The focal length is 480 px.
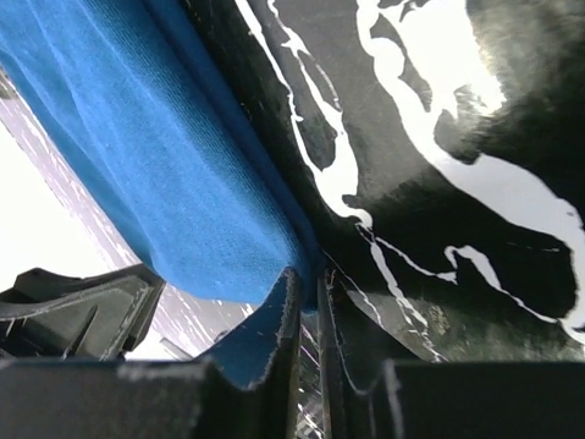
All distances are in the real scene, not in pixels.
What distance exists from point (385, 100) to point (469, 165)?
0.020 metres

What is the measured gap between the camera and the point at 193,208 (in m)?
0.170

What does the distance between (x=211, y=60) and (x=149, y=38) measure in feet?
0.052

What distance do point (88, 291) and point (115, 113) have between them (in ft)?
0.576

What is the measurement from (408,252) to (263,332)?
3.8cm

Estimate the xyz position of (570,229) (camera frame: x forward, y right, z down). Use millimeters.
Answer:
(73, 44, 2)

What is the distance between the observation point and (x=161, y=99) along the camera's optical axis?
0.123 meters

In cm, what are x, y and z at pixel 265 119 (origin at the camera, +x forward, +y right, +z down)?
(12.4, -0.7, -2.6)

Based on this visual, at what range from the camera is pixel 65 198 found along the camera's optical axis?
60.5 cm

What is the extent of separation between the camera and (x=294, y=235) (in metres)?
0.134

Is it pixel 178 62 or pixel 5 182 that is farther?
pixel 5 182

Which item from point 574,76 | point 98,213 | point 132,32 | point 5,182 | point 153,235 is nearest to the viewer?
point 574,76

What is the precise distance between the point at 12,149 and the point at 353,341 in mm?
745

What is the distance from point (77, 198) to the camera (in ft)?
1.704

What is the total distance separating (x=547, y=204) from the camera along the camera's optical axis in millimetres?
73

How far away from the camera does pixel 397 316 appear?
13.1 cm

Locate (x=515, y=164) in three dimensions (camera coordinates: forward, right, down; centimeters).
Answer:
(7.4, 3.5, -0.9)

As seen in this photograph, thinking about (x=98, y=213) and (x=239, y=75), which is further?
(x=98, y=213)

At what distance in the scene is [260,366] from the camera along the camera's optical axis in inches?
3.04

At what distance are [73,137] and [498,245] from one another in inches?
8.42

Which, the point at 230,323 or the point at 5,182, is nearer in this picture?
the point at 230,323

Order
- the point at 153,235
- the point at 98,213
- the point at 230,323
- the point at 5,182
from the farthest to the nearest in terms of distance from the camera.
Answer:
the point at 5,182
the point at 98,213
the point at 230,323
the point at 153,235

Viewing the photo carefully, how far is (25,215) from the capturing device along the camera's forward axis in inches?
27.80
